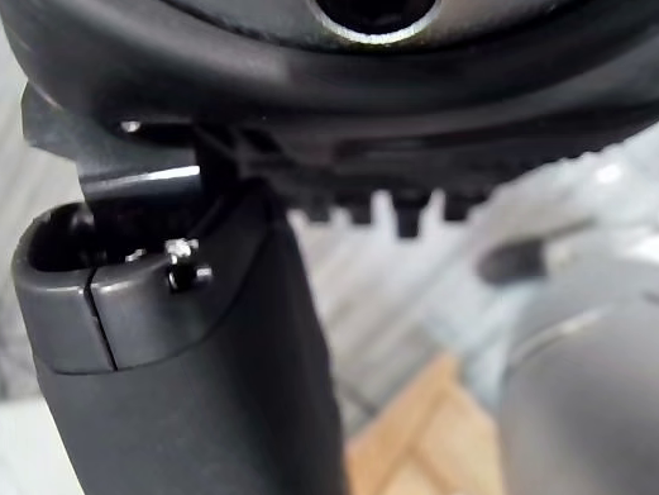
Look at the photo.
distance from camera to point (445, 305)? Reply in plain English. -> Close to 626 mm.
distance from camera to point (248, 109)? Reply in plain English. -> Close to 51 mm.
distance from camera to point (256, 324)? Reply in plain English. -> Close to 62 mm.
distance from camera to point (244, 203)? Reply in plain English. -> Close to 64 mm.
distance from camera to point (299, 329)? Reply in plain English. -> Close to 72 mm.
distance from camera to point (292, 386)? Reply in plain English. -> Close to 69 mm.
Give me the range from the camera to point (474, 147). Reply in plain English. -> The depth is 63 mm.
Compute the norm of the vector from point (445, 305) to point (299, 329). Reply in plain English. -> roughly 594 mm
